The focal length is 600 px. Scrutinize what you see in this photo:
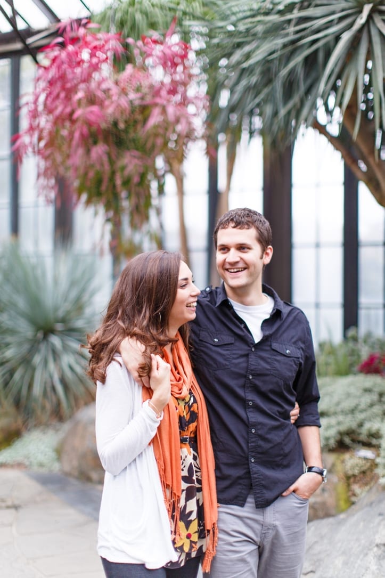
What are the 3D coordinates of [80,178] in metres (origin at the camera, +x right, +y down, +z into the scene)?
(-0.92, -0.91, 4.93)

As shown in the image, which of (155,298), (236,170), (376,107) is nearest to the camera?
(155,298)

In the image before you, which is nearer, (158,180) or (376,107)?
(376,107)

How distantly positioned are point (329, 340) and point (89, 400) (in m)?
2.66

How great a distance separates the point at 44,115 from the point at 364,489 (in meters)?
3.55

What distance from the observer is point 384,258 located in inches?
273

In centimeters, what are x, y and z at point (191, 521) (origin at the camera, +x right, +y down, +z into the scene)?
(0, 70, 182)

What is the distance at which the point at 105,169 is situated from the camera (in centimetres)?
448

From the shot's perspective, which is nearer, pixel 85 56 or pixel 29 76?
pixel 85 56

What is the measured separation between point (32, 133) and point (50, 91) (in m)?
0.46

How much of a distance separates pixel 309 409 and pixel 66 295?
4854 mm

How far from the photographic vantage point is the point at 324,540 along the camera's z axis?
3322mm

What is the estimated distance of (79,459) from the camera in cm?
527

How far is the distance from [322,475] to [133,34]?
393cm

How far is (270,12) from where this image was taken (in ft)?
12.9

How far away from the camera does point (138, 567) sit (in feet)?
5.44

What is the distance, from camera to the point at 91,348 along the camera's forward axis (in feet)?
6.02

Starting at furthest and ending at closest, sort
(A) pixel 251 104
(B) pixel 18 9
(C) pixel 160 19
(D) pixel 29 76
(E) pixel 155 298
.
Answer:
(D) pixel 29 76 → (B) pixel 18 9 → (C) pixel 160 19 → (A) pixel 251 104 → (E) pixel 155 298

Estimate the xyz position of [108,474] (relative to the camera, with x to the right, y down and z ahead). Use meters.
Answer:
(-0.25, 0.54, 1.76)

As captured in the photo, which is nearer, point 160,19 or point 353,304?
point 160,19

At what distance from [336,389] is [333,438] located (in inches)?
27.5

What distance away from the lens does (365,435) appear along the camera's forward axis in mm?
4047

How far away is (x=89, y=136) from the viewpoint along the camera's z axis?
4.51m
